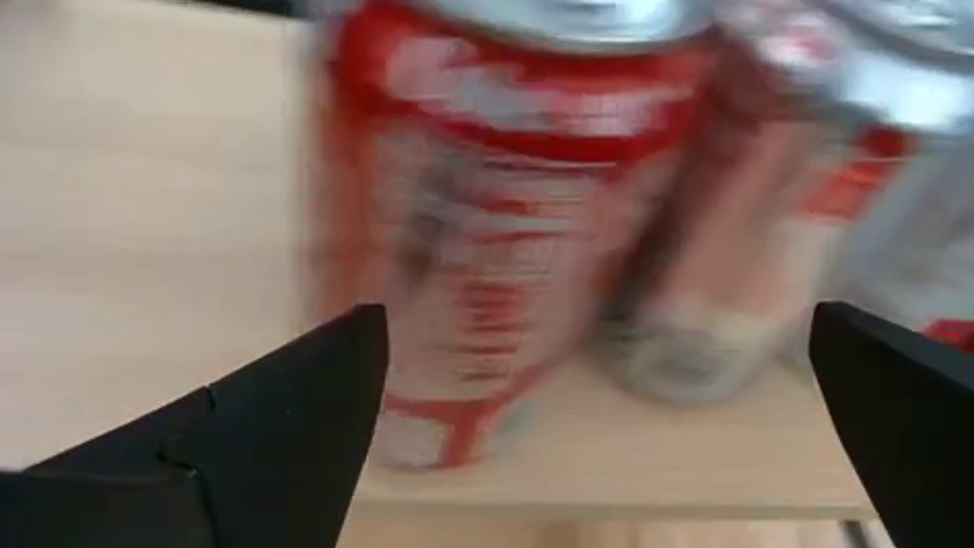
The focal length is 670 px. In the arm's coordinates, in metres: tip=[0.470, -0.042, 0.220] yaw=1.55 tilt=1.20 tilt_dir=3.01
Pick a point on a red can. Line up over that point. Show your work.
Red can: pixel (489, 147)
Going straight down, the gripper lands at: (496, 533)
Gap right in the image ≈ -0.024 m
Gap up in the image ≈ 0.014 m
Image right, in the arm's axes = (cos(yaw), sin(yaw)) = (cos(1.55), sin(1.55)) = (0.021, 1.000)
Image up, in the arm's axes = (-sin(yaw), cos(yaw)) = (-1.000, 0.021)
Move = gap right · image right + gap up · image up = -0.024 · (0.021, 1.000) + 0.014 · (-1.000, 0.021) = (-0.015, -0.024) m
New position = tip + move = (0.470, -0.042) + (-0.015, -0.024) = (0.455, -0.066) m
Length of the move = √((-0.015)² + (-0.024)²) = 0.028 m
Lined up before the move (within 0.02 m)? 0.028 ≥ 0.02, so no
